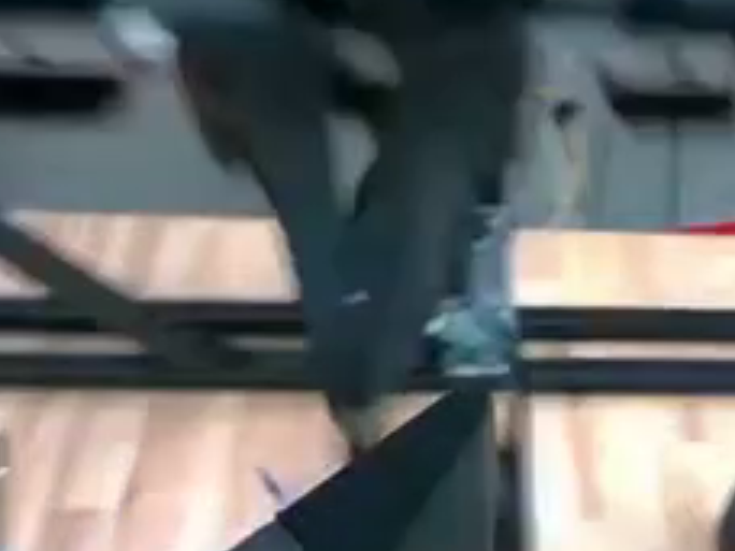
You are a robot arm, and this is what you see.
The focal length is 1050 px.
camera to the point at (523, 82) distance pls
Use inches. 8 inches
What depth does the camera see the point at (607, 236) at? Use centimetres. 90 centimetres
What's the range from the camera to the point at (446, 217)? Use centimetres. 22 centimetres
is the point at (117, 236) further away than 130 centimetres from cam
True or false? false
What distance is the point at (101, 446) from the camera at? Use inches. 29 inches
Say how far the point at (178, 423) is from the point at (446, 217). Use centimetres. 57 centimetres
